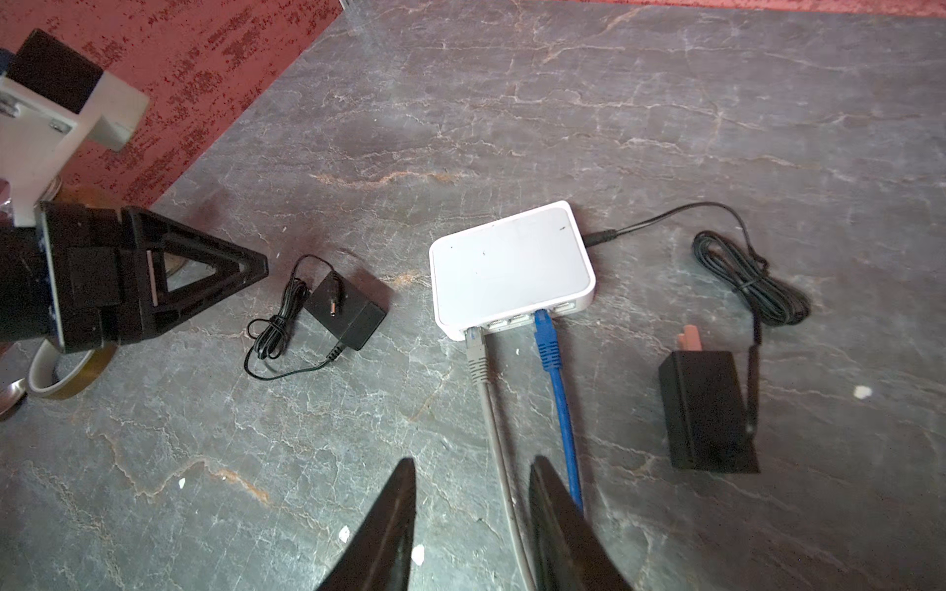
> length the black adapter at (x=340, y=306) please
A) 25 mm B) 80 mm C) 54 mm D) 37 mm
C)
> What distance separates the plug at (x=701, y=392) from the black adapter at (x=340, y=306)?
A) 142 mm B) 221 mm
B)
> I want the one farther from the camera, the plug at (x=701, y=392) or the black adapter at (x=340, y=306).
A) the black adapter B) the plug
A)
